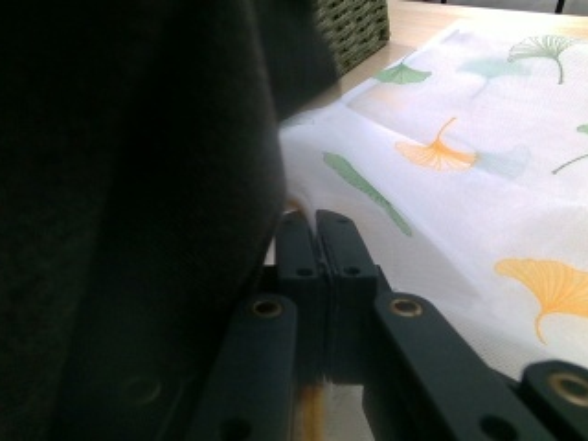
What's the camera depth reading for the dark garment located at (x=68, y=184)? 52 mm.
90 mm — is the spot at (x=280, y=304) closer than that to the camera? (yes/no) Yes.
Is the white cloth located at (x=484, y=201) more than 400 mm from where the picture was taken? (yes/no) No.
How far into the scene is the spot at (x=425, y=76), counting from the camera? 351 mm.
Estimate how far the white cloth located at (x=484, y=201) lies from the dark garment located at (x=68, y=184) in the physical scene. 242 mm.
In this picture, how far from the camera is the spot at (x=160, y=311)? 69 mm.
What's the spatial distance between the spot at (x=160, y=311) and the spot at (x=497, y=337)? 173 mm.
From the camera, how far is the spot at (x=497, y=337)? 190 mm.
